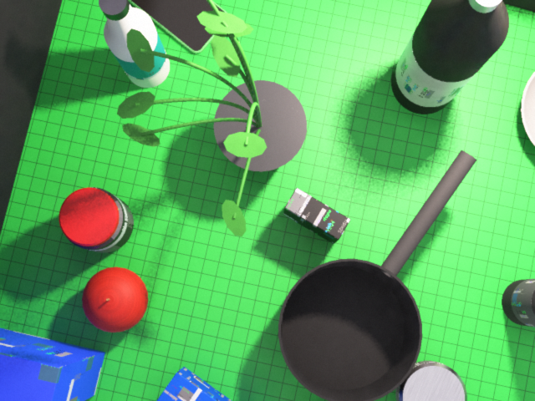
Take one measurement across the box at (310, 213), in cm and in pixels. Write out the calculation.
Physical span ≈ 7.5 cm
Edges: (289, 200), (342, 232)
Span in the image = √((342 - 289)² + (232 - 200)²) = 62 px
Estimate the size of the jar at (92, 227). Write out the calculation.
Physical span ≈ 7.6 cm
Edges: (82, 247), (110, 192)
Span in the image = √((110 - 82)² + (247 - 192)²) = 62 px
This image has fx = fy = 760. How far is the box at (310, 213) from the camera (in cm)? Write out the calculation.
Depth = focal length · physical span / span in the image = 760 · 7.5 / 62 = 91.9 cm
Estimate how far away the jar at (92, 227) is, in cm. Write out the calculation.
Depth = focal length · physical span / span in the image = 760 · 7.6 / 62 = 93.2 cm
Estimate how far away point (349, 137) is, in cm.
102.0
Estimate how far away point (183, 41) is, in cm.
103.0
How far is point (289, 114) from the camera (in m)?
0.921
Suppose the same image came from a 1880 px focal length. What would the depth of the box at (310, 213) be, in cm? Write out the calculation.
Depth = focal length · physical span / span in the image = 1880 · 7.5 / 62 = 227.4 cm
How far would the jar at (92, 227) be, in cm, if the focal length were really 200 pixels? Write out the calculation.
Depth = focal length · physical span / span in the image = 200 · 7.6 / 62 = 24.5 cm
